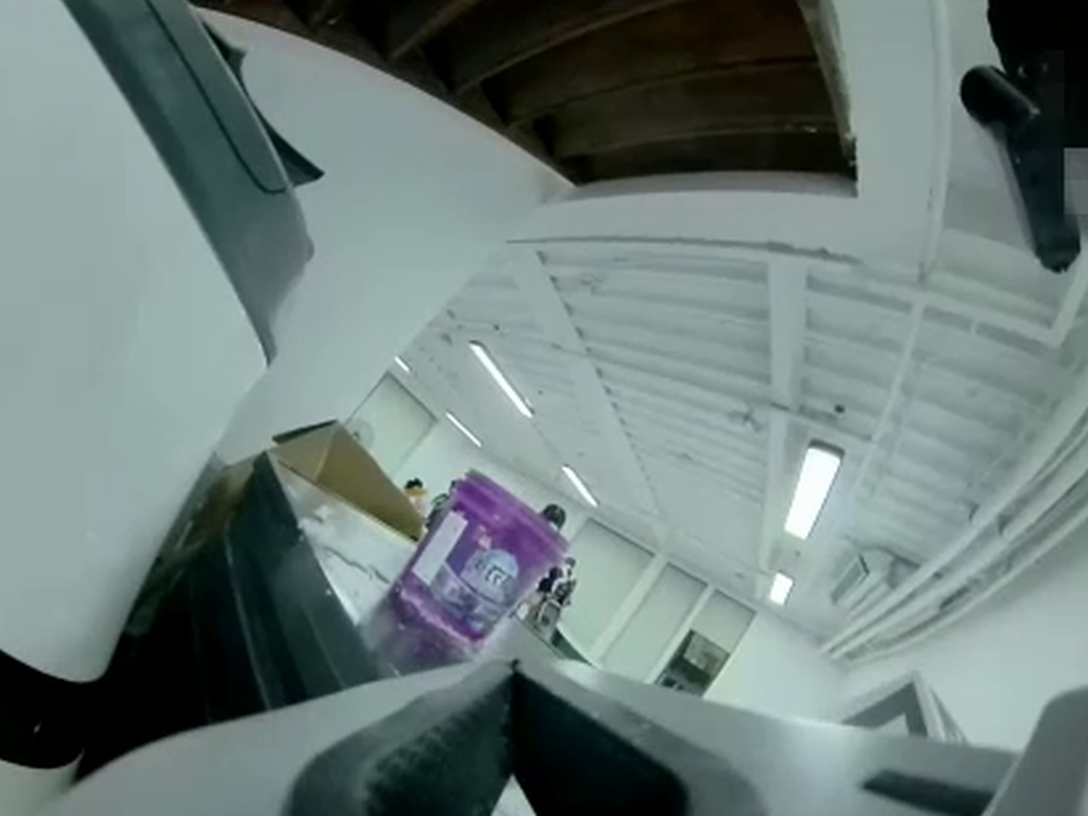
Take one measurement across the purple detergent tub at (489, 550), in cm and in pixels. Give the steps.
Real span ≈ 12.6 cm
Edges: (429, 537), (517, 604)
Span in the image = √((517 − 429)² + (604 − 537)²) = 111 px
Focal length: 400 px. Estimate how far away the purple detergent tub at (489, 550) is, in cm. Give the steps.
Distance = focal length × real span / span in the image = 400 × 12.6 / 111 = 45.4 cm
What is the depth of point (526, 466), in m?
5.673
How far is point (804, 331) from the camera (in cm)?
155.8
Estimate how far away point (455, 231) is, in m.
1.499
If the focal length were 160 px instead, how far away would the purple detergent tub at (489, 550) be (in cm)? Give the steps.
Distance = focal length × real span / span in the image = 160 × 12.6 / 111 = 18.2 cm
